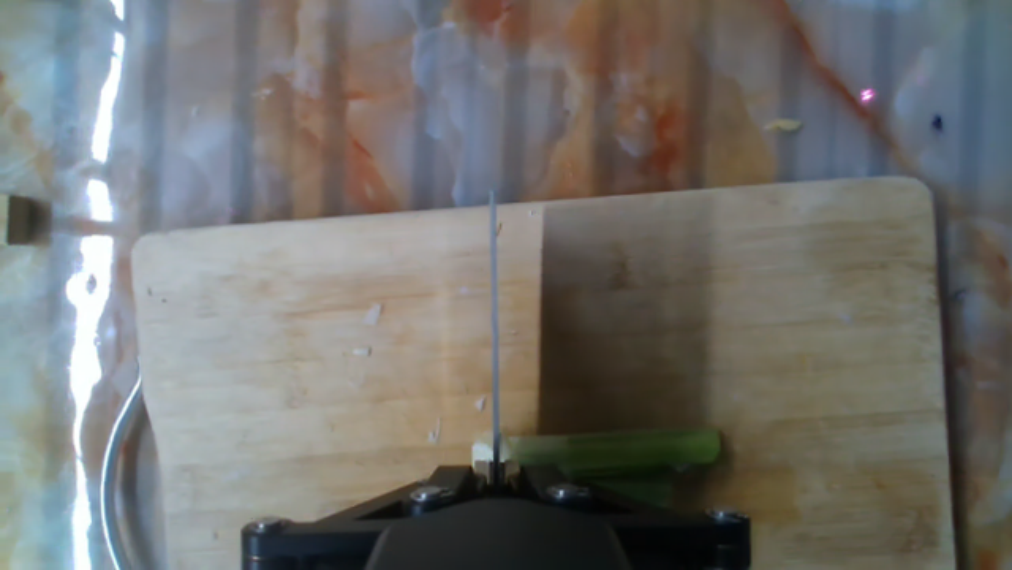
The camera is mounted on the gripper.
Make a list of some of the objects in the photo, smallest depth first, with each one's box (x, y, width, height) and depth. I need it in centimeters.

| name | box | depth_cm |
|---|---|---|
| green vegetable stalk | [473, 429, 248, 78] | 28.9 |
| wooden cutting board | [133, 179, 822, 389] | 29.5 |

